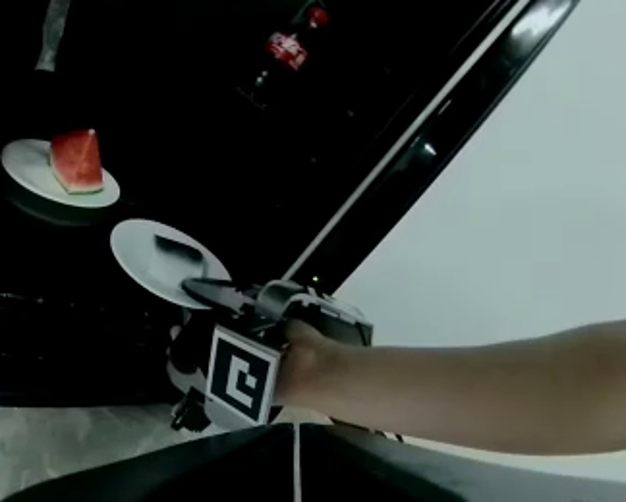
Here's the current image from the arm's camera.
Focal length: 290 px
(1) Please tell me the depth of the point at (360, 410) as seen from the camera. Answer in a sentence.
Solution: Seen from the camera, the point at (360, 410) lies at a depth of 17.6 cm.
(2) How much distance separates the camera from the watermelon slice at (72, 159)? Answer in a sentence.
Solution: The depth at the watermelon slice at (72, 159) is 25.9 cm.
(3) Which sits in front relative to the camera, the point at (261, 338) or the fridge door at (480, 85)? Answer in a sentence.
Solution: Of the two, the point at (261, 338) and the fridge door at (480, 85), the one nearest the camera is the point at (261, 338).
